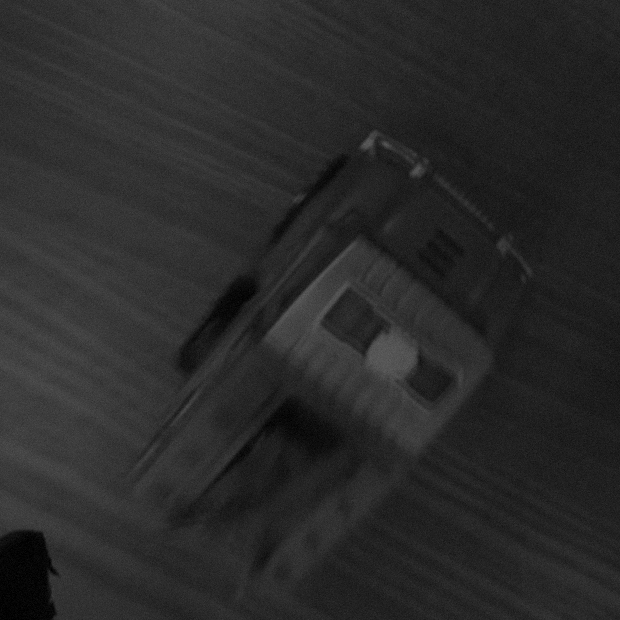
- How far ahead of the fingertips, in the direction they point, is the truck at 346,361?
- 3.1 centimeters
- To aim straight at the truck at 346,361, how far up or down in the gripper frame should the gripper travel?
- Up 1.8 centimeters
